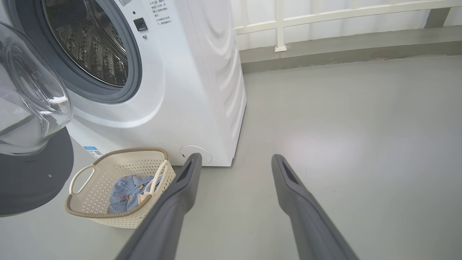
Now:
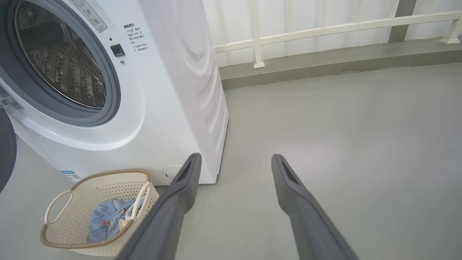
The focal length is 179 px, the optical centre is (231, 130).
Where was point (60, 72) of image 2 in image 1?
[84, 50]
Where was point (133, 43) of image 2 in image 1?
[156, 16]
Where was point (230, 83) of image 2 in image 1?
[249, 67]
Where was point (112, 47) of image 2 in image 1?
[135, 21]
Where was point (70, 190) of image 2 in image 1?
[92, 165]
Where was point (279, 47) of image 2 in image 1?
[303, 30]
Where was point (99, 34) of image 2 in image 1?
[122, 7]
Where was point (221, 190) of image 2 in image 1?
[235, 174]
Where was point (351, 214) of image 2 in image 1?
[371, 206]
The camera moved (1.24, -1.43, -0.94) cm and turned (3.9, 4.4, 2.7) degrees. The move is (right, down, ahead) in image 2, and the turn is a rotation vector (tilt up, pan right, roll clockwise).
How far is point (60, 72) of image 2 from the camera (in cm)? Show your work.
Same point in image 1: (84, 50)
Lens distortion: too large to triangulate
Depth ≈ 55.0 cm
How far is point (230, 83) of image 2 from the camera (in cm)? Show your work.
Same point in image 1: (249, 67)
Lens distortion: small
Without the rotation = (249, 67) rotated by (-3.9, -4.4, -2.7) degrees = (232, 80)
Shift in y = 80 - 83 = -3 px, too small to triangulate
Depth ≈ 112.9 cm
